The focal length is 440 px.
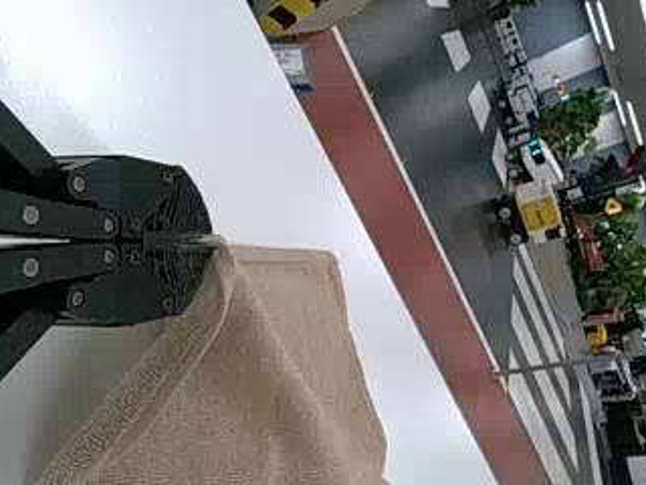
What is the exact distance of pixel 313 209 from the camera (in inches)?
18.09

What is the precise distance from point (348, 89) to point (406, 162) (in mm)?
752

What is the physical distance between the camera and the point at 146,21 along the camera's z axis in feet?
1.135

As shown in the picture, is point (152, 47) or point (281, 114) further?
point (281, 114)

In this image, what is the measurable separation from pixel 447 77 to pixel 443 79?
1.057 feet

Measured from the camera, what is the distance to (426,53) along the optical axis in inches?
189.20

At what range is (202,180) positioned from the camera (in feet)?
1.136

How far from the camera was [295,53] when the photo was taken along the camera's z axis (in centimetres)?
196.3

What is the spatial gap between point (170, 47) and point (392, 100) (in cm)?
320.6

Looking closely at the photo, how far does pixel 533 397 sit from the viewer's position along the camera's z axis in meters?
4.155

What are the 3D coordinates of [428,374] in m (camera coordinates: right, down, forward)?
(0.139, 0.173, 0.563)

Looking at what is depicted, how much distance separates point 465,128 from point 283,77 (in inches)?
209.26

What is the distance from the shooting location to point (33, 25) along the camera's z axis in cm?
27.2

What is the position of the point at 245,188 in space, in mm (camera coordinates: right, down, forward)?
(-66, -46, 384)

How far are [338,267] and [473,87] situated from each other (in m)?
7.112

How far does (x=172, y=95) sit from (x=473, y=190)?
468.1 centimetres

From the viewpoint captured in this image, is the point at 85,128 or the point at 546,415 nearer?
the point at 85,128

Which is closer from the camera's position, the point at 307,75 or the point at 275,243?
the point at 275,243

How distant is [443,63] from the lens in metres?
5.339

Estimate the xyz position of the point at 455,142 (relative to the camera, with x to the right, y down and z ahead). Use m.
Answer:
(1.433, -1.081, 4.617)

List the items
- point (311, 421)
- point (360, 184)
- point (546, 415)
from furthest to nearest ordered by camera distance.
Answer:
1. point (546, 415)
2. point (360, 184)
3. point (311, 421)

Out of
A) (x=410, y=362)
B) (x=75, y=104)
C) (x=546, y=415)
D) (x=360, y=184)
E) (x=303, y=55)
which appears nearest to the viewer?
(x=75, y=104)

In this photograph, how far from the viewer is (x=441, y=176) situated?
381.4 centimetres
